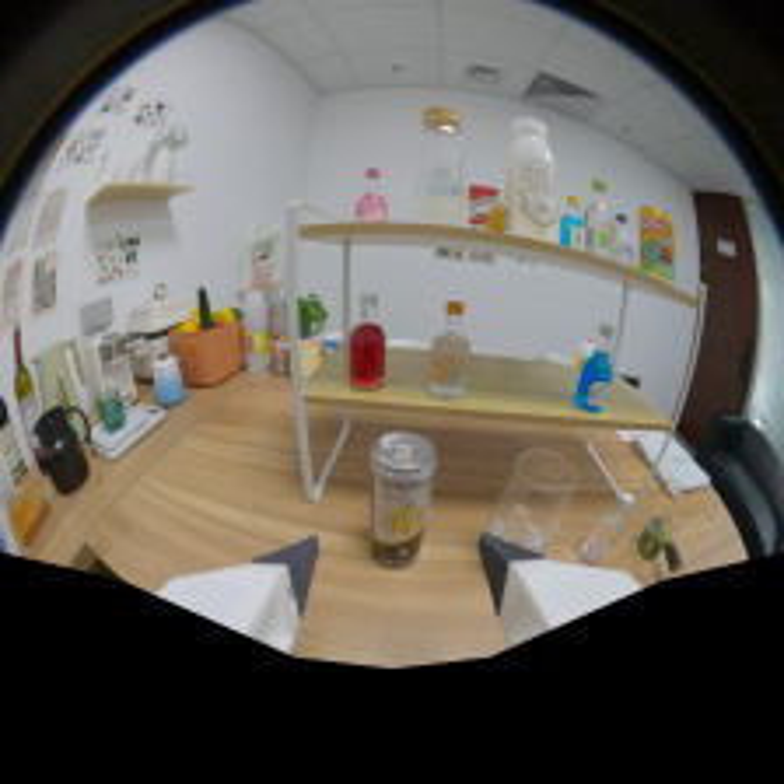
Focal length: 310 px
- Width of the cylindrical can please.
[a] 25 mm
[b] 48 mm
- b
